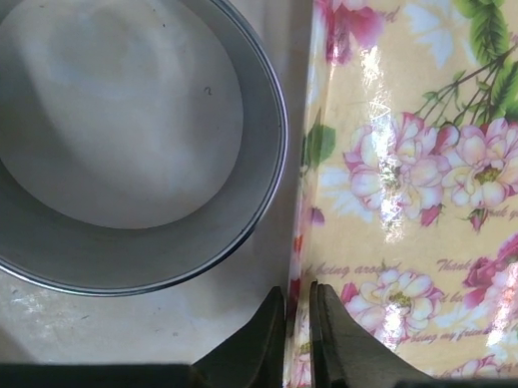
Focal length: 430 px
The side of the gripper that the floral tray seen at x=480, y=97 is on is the right.
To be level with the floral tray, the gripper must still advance 0.045 m.
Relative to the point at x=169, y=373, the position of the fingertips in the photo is higher.
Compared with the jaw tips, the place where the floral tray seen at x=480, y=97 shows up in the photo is higher.
